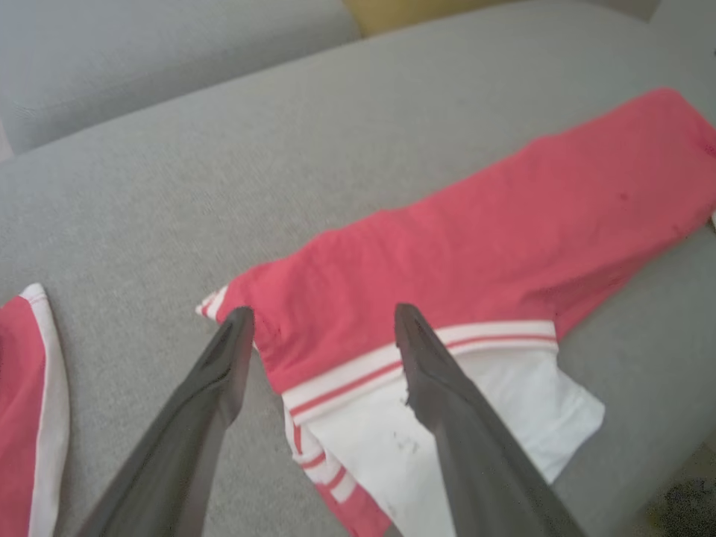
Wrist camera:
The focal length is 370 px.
Q: how far is the spot at (x=347, y=141) from the spot at (x=711, y=214) in real life
Tell me briefly.
A: Around 27.5 centimeters.
Q: As seen in the photo, which lies farther from the camera: the spot at (x=140, y=280) or the spot at (x=711, y=214)? Tell me briefly.
A: The spot at (x=711, y=214) is the farther one.
Q: farther from camera: the spot at (x=478, y=325) than the spot at (x=347, y=141)? True or false?
A: False.
Q: The spot at (x=354, y=182) is how far from the camera? Tell me briefly.
A: Looks like 28.1 centimeters.
Q: The spot at (x=465, y=123) or the spot at (x=621, y=264): which one is nearer the camera? Tell me briefly.
A: I'd say the spot at (x=621, y=264).
Q: Using depth, how far is the spot at (x=354, y=182) from the spot at (x=140, y=280)? Tell me briefly.
A: Looks like 16.6 centimeters.
